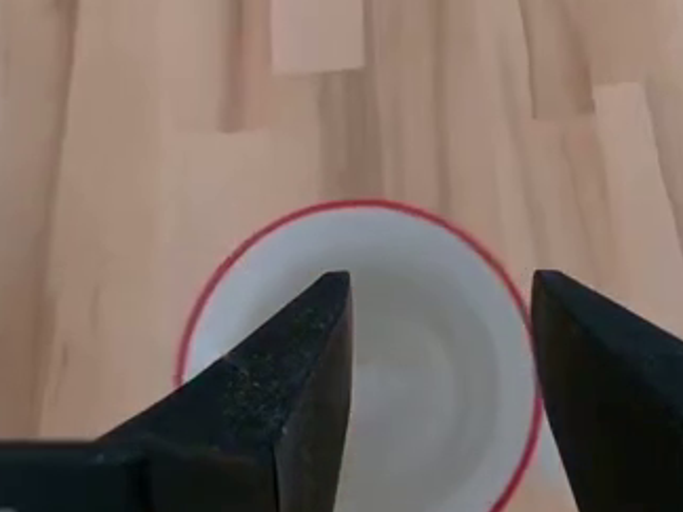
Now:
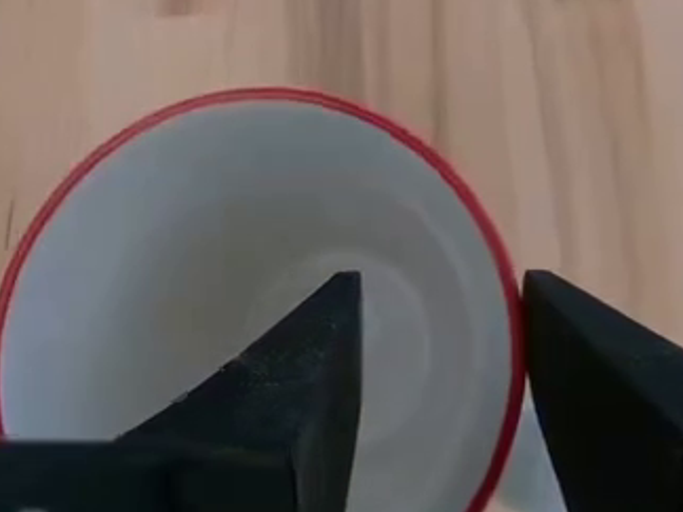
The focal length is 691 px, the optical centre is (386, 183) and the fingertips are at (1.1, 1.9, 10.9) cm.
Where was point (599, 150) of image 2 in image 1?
[574, 238]
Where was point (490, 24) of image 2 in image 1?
[483, 138]
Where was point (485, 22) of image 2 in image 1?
[480, 137]
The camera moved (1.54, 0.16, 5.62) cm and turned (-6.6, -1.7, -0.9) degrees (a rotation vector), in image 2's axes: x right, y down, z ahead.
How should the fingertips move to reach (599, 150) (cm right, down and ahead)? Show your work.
Match in image 1: (574, 238)
Lens distortion: small, but the point shifts too little to triangulate reliably
Depth ≈ 22.0 cm
Right of the camera = (x - centre x) · depth / focal length = (599 - 386) · 22.0 / 691 = 6.8 cm
Down from the camera = (y - centre y) · depth / focal length = (150 - 183) · 22.0 / 691 = -1.1 cm
Offset = (right, down, depth) - fingertips = (6.8, -1.1, 22.0) - (1.1, 1.9, 10.9) = (5.7, -3.0, 11.1) cm
Would closing now pinch that exact spot? no
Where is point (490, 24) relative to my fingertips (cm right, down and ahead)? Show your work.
Match in image 1: (483, 138)
Lens distortion: small
With the camera's turn undone = (483, 138) rotated by (6.6, 1.7, 0.9) degrees = (507, 58)
Parallax in y = 58 - 24 = 34 px
Pixels from centre = 58 - 183 = -125 px
Depth = (focal length · move down - pixels from centre · move ahead) / parallax = (691 · 0.16 - (-125) · 5.62) / 34 = (110.56 - (-702.5)) / 34 = 813.06 / 34 = 23.9 cm
Right of the camera = (x - centre x) · depth / focal length = (490 - 386) · 23.9 / 691 = 3.6 cm
Down from the camera = (y - centre y) · depth / focal length = (24 - 183) · 23.9 / 691 = -5.5 cm
Offset = (right, down, depth) - fingertips = (3.6, -5.5, 23.9) - (1.1, 1.9, 10.9) = (2.5, -7.4, 13.0) cm
Would closing now pinch that exact spot? no
